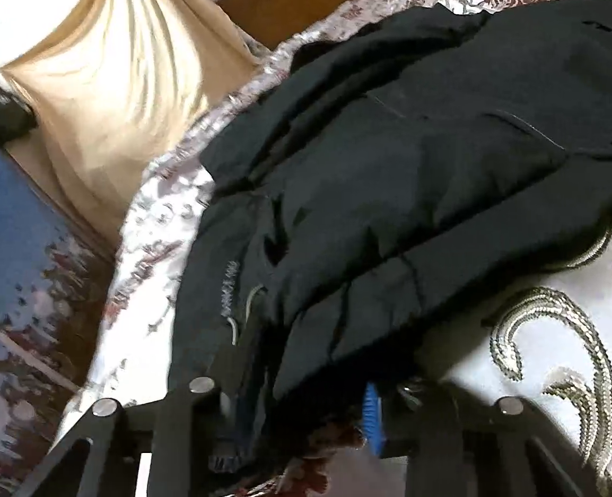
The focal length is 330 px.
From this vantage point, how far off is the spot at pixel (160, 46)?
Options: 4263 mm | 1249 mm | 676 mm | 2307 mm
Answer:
1249 mm
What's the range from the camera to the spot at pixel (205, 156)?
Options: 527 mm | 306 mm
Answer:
527 mm
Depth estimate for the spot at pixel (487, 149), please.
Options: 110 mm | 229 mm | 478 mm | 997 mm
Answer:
110 mm
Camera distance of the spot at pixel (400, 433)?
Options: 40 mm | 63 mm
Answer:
63 mm
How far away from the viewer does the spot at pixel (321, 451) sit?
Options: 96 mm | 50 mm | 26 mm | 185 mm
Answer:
96 mm
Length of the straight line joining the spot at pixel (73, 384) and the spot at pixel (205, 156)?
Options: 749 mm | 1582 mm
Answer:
749 mm
